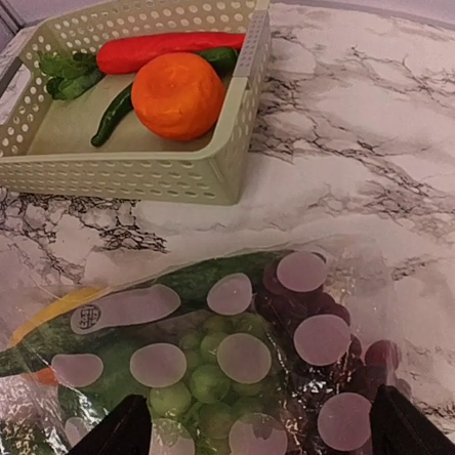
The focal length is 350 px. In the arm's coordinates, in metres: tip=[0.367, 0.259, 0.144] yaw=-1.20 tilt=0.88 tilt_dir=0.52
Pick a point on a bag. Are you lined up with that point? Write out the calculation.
Bag: at (259, 354)
Spot straight below the gripper: (281, 399)
Gap right in the picture ≈ -0.011 m
Gap up in the picture ≈ 0.021 m
Picture right, in the arm's axes = (cos(yaw), sin(yaw)) = (cos(-1.20), sin(-1.20)) = (0.362, -0.932)
Picture up, in the arm's axes = (-sin(yaw), cos(yaw)) = (0.932, 0.362)
Move = gap right × picture right + gap up × picture up = -0.011 × (0.362, -0.932) + 0.021 × (0.932, 0.362) = (0.016, 0.018) m
Goal = tip + move = (0.367, 0.259) + (0.016, 0.018) = (0.383, 0.277) m
Distance to move = √(0.016² + 0.018²) = 0.024 m
Lined up (within 0.02 m)? 0.024 ≥ 0.02, so no
